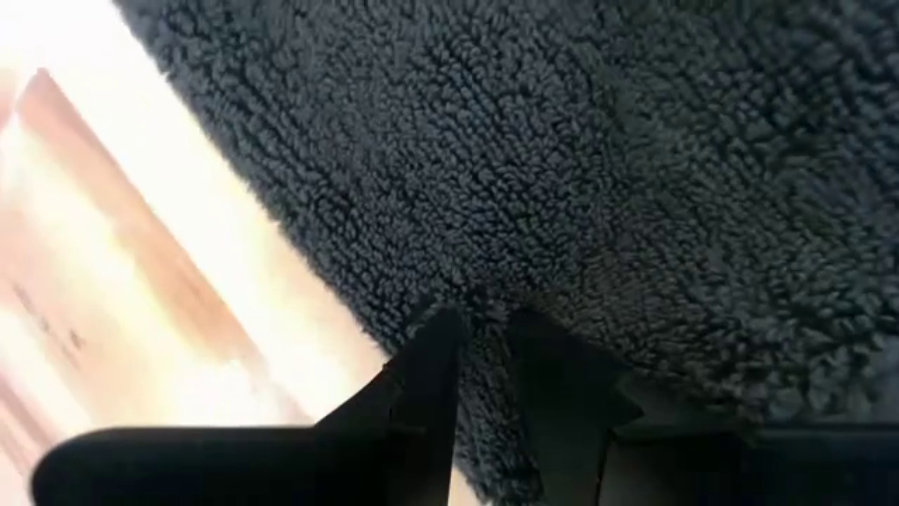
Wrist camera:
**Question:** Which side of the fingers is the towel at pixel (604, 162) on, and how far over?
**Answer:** 0.023 m right or so.

